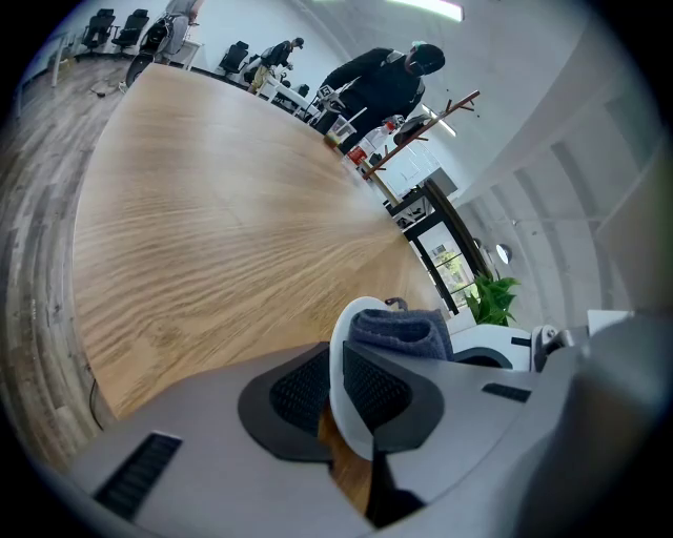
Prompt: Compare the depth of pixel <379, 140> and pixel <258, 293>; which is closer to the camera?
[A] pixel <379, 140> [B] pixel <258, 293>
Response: B

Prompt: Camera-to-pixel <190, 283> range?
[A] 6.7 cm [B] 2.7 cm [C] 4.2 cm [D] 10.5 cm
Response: A

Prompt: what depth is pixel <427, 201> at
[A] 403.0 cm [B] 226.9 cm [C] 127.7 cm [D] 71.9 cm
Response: D

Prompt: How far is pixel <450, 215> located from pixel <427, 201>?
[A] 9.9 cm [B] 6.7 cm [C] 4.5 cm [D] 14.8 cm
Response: D

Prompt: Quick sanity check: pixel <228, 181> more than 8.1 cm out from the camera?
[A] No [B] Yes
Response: B

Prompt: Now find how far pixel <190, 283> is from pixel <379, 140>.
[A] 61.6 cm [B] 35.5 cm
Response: A

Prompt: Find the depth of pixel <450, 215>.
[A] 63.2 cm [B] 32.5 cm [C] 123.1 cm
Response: A

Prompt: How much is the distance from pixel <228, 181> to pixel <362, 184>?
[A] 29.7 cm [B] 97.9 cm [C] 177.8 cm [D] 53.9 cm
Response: D

